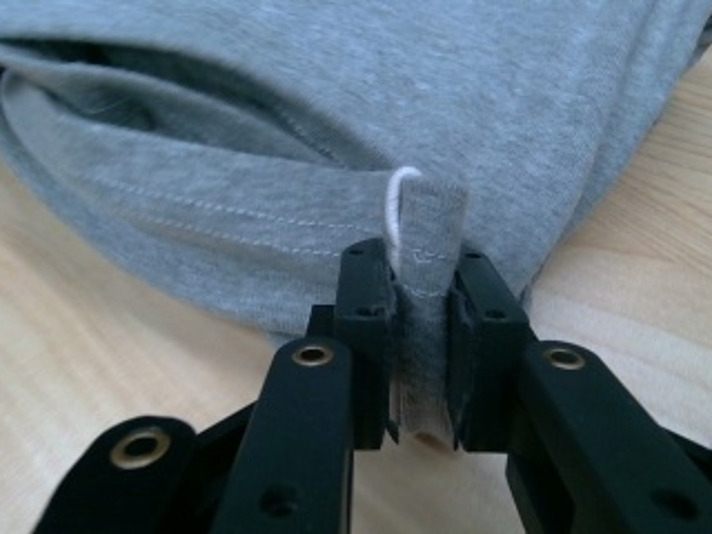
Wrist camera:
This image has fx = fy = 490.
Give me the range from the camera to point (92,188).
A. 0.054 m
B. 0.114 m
B
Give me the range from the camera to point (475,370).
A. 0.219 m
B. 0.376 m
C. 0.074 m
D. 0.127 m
C
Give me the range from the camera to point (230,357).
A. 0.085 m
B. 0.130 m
B
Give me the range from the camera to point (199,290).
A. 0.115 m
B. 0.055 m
A
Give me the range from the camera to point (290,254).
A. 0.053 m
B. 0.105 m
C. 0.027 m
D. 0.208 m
B
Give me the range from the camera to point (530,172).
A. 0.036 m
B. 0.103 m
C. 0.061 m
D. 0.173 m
B
